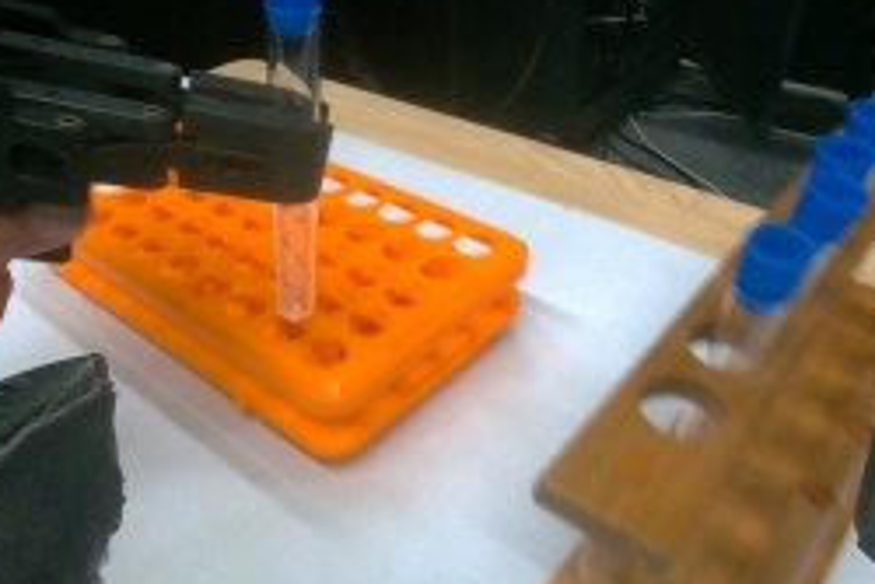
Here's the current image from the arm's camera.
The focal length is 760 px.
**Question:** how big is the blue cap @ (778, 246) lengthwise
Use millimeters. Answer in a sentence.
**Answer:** The estimate for the length of the blue cap @ (778, 246) is 23 millimeters.

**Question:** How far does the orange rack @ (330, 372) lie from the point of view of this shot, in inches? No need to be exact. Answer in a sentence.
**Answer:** Relative to the camera, the orange rack @ (330, 372) sits at a depth of 11 inches.

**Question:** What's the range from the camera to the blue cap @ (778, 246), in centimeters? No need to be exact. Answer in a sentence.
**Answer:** In this image, the depth of the blue cap @ (778, 246) is roughly 19 centimeters.

